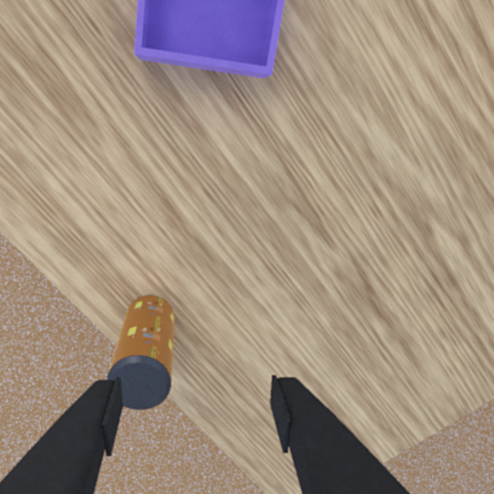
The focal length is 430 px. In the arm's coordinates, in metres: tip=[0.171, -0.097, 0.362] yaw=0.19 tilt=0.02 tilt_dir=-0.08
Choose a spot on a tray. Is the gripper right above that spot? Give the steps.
Tray: at (210, 32)
Spot straight below the gripper: (188, 200)
Offset right in the picture ≈ 0.021 m
Offset up in the picture ≈ 0.144 m
Picture right, in the arm's axes = (cos(yaw), sin(yaw)) = (cos(0.19), sin(0.19)) = (0.982, 0.189)
Picture up, in the arm's axes = (-sin(yaw), cos(yaw)) = (-0.189, 0.982)
Move = offset right × picture right + offset up × picture up = 0.021 × (0.982, 0.189) + 0.144 × (-0.189, 0.982) = (-0.007, 0.145) m
New position = tip + move = (0.171, -0.097) + (-0.007, 0.145) = (0.164, 0.048) m
Distance to move = √((-0.007)² + 0.145²) = 0.145 m
Lined up (within 0.02 m)? 0.145 ≥ 0.02, so no
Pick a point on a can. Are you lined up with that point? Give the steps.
Can: at (144, 353)
Spot straight below the gripper: (188, 200)
Offset right in the picture ≈ -0.039 m
Offset up in the picture ≈ -0.101 m
Picture right, in the arm's axes = (cos(yaw), sin(yaw)) = (cos(0.19), sin(0.19)) = (0.982, 0.189)
Picture up, in the arm's axes = (-sin(yaw), cos(yaw)) = (-0.189, 0.982)
Move = offset right × picture right + offset up × picture up = -0.039 × (0.982, 0.189) + (-0.101) × (-0.189, 0.982) = (-0.019, -0.107) m
New position = tip + move = (0.171, -0.097) + (-0.019, -0.107) = (0.152, -0.204) m
Distance to move = √((-0.019)² + (-0.107)²) = 0.109 m
Lined up (within 0.02 m)? 0.109 ≥ 0.02, so no
